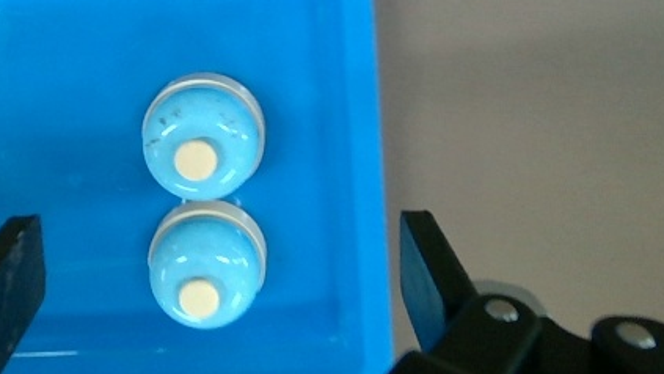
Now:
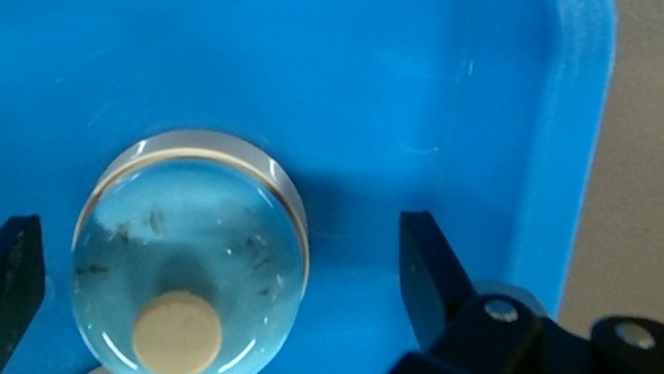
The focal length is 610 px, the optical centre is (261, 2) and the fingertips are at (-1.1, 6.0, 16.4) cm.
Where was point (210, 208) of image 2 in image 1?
[203, 103]
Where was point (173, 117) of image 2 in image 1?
[181, 68]
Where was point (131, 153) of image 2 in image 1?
[163, 90]
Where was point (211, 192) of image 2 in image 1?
[202, 97]
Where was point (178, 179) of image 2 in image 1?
[187, 95]
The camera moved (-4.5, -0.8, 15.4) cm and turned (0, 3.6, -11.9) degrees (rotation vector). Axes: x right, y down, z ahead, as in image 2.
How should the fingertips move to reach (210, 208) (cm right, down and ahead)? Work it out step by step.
Match in image 1: (203, 103)
Lens distortion: small
Without the rotation = (203, 103) rotated by (0, -3.6, 11.9) degrees = (144, 86)
Disparity in y = 86 - 208 = -122 px
Pixels from centre = 86 - 2 = 84 px
Depth = (focal length × move down - pixels from centre × move ahead) / disparity = (610 × (-0.8) - 84 × 15.4) / (-122) = (-488 - 1293.6) / (-122) = -1781.6 / (-122) = 14.6 cm
Right of the camera = (x - centre x) × depth / focal length = (210 - 261) × 14.6 / 610 = -1.2 cm
Down from the camera = (y - centre y) × depth / focal length = (208 - 2) × 14.6 / 610 = 4.9 cm
From the fingertips = (right, down, depth) - fingertips = (-1.2, 4.9, 14.6) - (-1.1, 6.0, 16.4) = (-0.1, -1.1, -1.8) cm
Between the fingers? maybe
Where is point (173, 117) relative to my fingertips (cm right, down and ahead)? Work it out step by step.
Match in image 1: (181, 68)
Lens distortion: small
Without the rotation = (181, 68) rotated by (0, -3.6, 11.9) degrees = (130, 47)
Disparity in y = 47 - 117 = -70 px
Pixels from centre = 47 - 2 = 45 px
Depth = (focal length × move down - pixels from centre × move ahead) / disparity = (610 × (-0.8) - 45 × 15.4) / (-70) = (-488 - 693) / (-70) = -1181 / (-70) = 16.9 cm
Right of the camera = (x - centre x) × depth / focal length = (173 - 261) × 16.9 / 610 = -2.4 cm
Down from the camera = (y - centre y) × depth / focal length = (117 - 2) × 16.9 / 610 = 3.2 cm
From the fingertips = (right, down, depth) - fingertips = (-2.4, 3.2, 16.9) - (-1.1, 6.0, 16.4) = (-1.3, -2.8, 0.5) cm
Between the fingers? no
